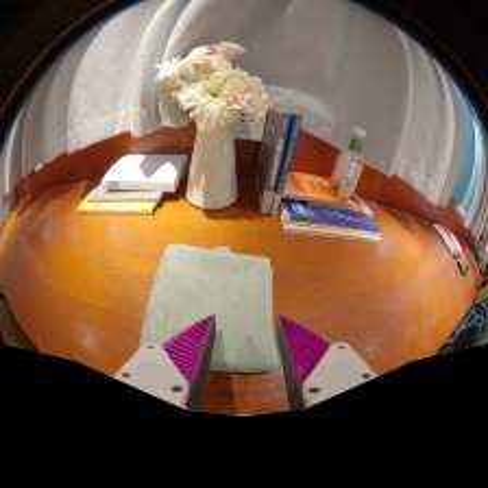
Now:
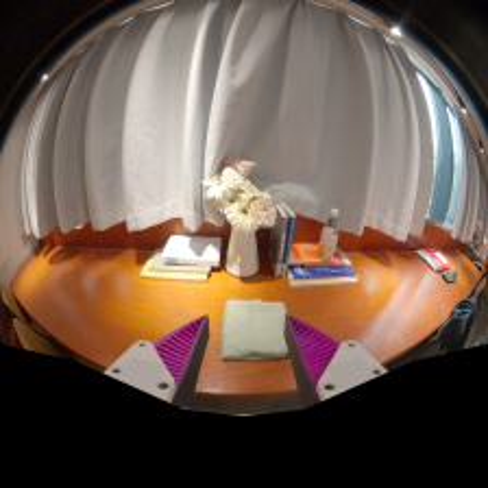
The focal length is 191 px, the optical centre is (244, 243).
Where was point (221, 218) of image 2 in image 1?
[181, 116]
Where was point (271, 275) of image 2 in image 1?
[254, 211]
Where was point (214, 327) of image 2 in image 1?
[141, 293]
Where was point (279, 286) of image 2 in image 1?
[267, 229]
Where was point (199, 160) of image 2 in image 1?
[159, 45]
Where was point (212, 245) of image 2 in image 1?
[171, 162]
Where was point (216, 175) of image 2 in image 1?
[179, 56]
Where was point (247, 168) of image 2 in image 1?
[229, 51]
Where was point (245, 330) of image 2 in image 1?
[190, 304]
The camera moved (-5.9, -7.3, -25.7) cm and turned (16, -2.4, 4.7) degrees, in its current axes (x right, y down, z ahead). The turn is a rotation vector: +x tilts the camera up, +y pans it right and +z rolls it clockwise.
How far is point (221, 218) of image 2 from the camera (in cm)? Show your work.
Match in image 1: (181, 116)
Lens distortion: too large to triangulate
Depth by eye ≈ 64.0 cm
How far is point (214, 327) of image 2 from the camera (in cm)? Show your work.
Match in image 1: (141, 293)
Lens distortion: too large to triangulate
Depth by eye ≈ 49.4 cm
